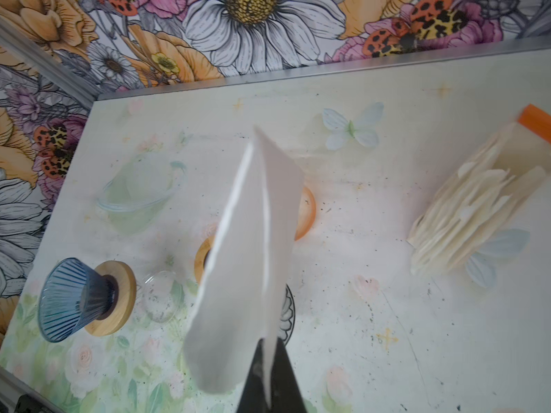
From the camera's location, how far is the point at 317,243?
0.378 meters

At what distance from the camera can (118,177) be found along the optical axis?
583 millimetres

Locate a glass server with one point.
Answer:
(160,300)

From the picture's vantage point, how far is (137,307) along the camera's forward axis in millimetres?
452

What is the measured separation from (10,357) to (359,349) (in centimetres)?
80.3

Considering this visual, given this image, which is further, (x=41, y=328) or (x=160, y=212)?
(x=160, y=212)

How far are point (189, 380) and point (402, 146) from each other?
0.507m

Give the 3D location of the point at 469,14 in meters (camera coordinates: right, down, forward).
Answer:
(0.295, -0.274, 0.376)

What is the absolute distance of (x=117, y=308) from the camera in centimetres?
31.7

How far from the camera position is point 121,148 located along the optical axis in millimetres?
613

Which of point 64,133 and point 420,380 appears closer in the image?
point 420,380

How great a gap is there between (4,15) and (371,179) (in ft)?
2.901

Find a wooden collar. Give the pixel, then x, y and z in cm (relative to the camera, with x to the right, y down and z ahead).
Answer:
(121, 286), at (-22.5, 10.9, 32.7)

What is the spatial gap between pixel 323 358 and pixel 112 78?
0.851m

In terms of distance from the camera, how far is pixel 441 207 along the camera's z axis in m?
0.265

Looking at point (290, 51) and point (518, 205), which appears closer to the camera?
point (518, 205)

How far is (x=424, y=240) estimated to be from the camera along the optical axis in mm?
300

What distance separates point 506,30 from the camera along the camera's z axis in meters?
0.389

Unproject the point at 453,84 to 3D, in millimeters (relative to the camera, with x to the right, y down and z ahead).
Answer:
(283, -180, 386)
